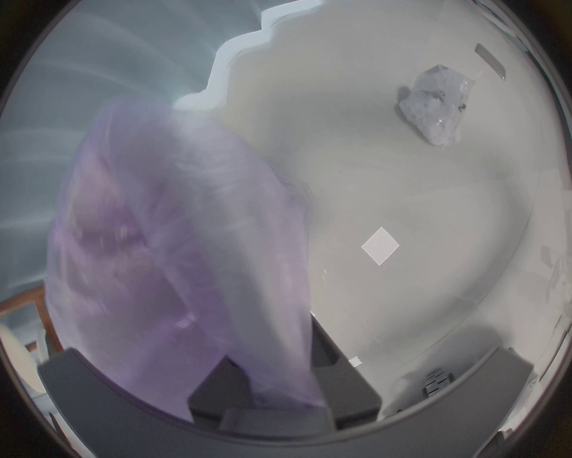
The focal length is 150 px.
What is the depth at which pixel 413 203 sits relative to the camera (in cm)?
19.6

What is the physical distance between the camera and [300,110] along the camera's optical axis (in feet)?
0.768

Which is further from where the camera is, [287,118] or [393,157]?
[287,118]

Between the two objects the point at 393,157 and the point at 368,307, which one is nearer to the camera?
the point at 393,157

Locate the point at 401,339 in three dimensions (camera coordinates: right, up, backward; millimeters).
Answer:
(228, -215, -214)

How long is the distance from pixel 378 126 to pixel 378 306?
0.304 metres

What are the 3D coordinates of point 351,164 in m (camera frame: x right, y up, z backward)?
(0.105, 0.101, -0.221)

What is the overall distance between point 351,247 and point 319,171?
132 mm

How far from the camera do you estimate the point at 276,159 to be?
0.258m

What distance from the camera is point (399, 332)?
0.216 m

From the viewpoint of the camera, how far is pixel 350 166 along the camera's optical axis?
22.2 cm

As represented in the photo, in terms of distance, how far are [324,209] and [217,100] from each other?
0.365 m

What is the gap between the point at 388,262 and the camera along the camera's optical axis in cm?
21.7

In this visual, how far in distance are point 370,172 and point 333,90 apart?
16.6 cm

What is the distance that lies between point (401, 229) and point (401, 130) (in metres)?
0.162

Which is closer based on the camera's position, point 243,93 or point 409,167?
point 409,167

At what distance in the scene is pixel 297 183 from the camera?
250mm

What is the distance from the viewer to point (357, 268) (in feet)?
0.767

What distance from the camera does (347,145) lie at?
21.9 centimetres

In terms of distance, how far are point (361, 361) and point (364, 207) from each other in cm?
31.8

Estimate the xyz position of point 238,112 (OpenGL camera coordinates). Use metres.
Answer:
(-0.099, 0.247, -0.272)
